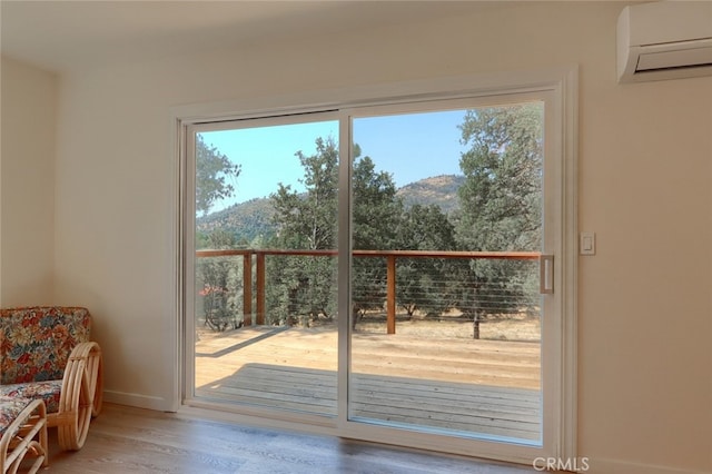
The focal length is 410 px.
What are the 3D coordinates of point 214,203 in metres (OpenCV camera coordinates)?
(-1.04, -0.25, 2.98)

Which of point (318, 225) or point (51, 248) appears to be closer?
point (318, 225)

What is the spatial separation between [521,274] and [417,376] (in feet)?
2.92

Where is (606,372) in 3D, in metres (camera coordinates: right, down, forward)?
(1.31, 0.70, 2.12)

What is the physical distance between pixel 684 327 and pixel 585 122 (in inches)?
44.7

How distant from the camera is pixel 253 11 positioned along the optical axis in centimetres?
230

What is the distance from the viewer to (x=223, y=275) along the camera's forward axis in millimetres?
2967

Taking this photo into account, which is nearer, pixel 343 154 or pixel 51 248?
pixel 343 154

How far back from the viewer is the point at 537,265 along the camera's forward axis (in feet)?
7.54

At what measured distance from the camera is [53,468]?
2176mm

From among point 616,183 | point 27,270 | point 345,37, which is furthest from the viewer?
point 27,270

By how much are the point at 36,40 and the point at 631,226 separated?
376cm

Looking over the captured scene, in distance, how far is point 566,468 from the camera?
2.18 meters

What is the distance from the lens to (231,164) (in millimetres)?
2928

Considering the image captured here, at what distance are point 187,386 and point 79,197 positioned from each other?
1.70 m

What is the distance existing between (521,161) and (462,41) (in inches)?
30.2

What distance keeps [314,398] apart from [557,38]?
2.61 m

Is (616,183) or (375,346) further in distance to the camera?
(375,346)

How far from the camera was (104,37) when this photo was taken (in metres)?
2.62

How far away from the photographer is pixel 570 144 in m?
2.16

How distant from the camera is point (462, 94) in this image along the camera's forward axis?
7.75ft

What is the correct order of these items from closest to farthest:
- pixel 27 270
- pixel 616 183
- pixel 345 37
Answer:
pixel 616 183 < pixel 345 37 < pixel 27 270

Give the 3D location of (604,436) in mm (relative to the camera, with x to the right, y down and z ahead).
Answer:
(1298, 1042, 2129)
